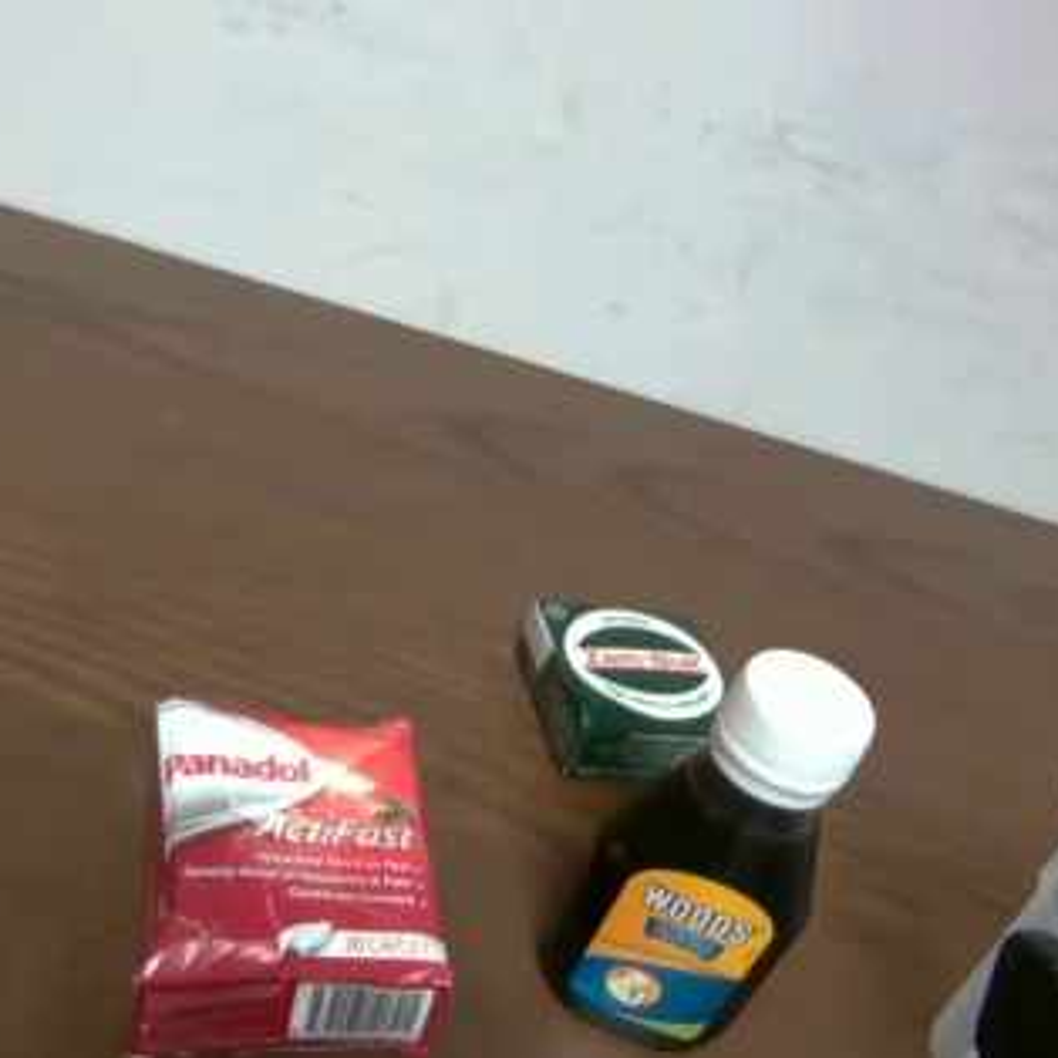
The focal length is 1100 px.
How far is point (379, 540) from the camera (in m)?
0.440
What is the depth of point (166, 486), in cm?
43.5
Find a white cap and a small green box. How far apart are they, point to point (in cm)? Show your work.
White cap: pixel (800, 719), depth: about 22.3 cm
Small green box: pixel (618, 668), depth: about 36.1 cm
Offset across the image: about 1.5 cm
Depth offset = 36.1 - 22.3 = 13.8 cm
Total distance = sqrt(offset across the image^2 + depth offset^2) = sqrt(1.5^2 + 13.8^2) = 13.9 cm
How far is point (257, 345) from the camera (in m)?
0.556
